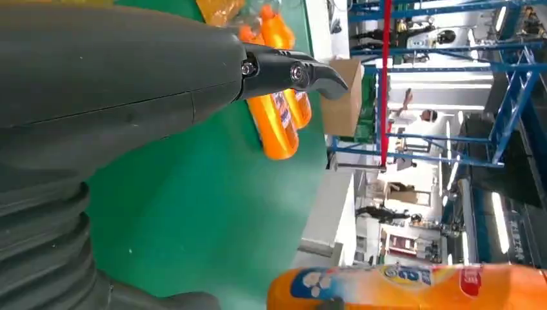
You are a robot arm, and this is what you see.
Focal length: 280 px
What's the distance from my viewpoint to point x=158, y=146? About 34.3 cm.
